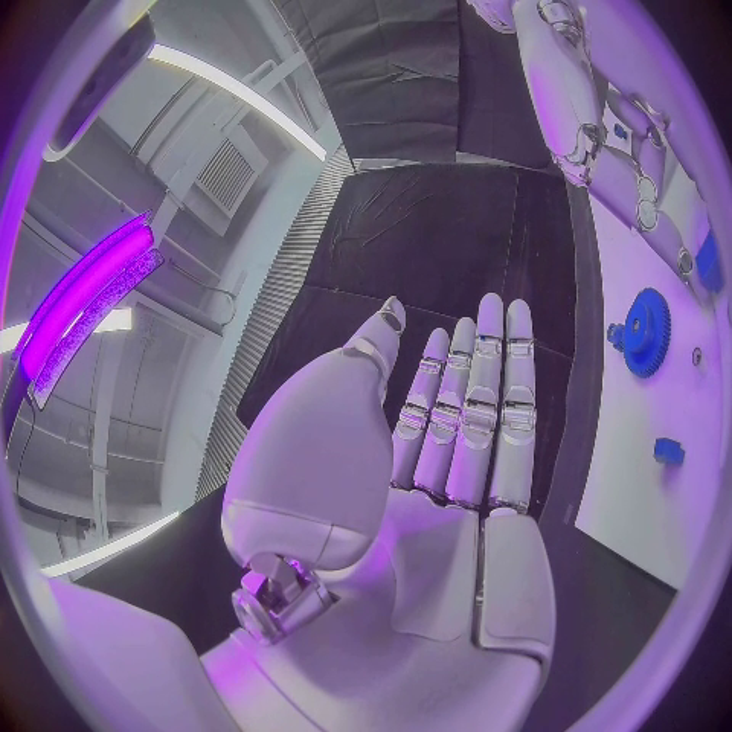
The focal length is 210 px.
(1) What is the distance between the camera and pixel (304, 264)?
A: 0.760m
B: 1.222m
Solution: B: 1.222m
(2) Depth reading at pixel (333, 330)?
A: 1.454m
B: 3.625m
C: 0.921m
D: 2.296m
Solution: C: 0.921m
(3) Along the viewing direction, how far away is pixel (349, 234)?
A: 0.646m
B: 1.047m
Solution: B: 1.047m
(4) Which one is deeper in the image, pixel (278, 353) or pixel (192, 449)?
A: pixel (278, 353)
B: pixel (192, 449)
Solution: B: pixel (192, 449)
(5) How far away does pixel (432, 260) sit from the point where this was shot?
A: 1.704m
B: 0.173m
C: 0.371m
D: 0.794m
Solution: D: 0.794m
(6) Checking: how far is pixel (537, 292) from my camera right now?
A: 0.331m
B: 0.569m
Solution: B: 0.569m
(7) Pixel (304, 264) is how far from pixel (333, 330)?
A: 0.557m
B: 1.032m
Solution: A: 0.557m
